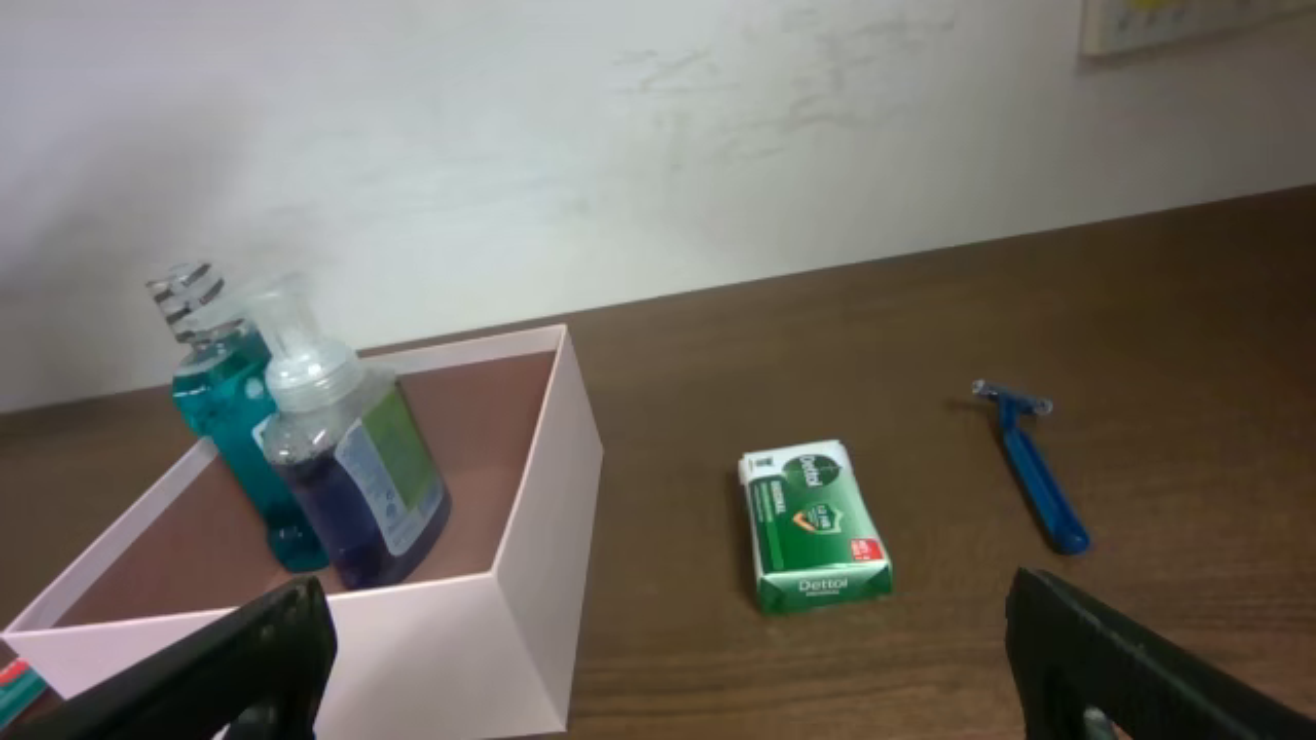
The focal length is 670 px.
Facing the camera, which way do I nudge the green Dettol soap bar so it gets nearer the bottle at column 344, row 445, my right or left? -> right
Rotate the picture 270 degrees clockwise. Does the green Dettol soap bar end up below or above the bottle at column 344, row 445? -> above
